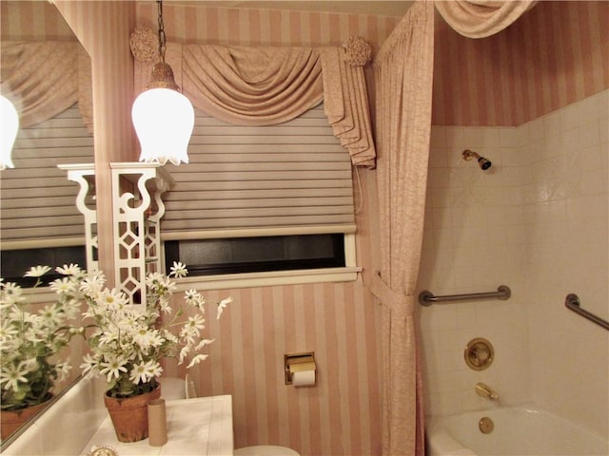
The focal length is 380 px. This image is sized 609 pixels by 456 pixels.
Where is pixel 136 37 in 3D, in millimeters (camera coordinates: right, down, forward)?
(-773, -878, 1726)

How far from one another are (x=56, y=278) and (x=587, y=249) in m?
2.12

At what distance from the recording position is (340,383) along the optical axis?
1.93 metres

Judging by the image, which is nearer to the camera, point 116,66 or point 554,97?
point 116,66

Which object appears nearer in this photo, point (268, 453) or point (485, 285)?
point (268, 453)

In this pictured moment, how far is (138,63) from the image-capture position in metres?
1.77

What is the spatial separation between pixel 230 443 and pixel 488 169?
1.92m

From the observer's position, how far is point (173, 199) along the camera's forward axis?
1793 mm

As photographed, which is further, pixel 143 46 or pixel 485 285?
pixel 485 285

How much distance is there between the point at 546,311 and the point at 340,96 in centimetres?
158

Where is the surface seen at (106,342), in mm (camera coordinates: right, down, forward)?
(-488, 282, 923)

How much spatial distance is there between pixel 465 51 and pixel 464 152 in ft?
1.92

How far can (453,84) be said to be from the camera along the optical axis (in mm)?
2115

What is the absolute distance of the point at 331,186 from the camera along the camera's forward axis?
1.93 m

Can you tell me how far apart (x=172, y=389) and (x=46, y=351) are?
80cm

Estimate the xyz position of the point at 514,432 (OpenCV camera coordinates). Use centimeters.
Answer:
(113, 111, 202)

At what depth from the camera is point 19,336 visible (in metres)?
0.73

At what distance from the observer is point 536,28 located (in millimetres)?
2066

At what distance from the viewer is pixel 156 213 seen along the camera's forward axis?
174 centimetres

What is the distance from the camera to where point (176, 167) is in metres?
1.81

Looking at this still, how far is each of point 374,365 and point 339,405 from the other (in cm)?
27
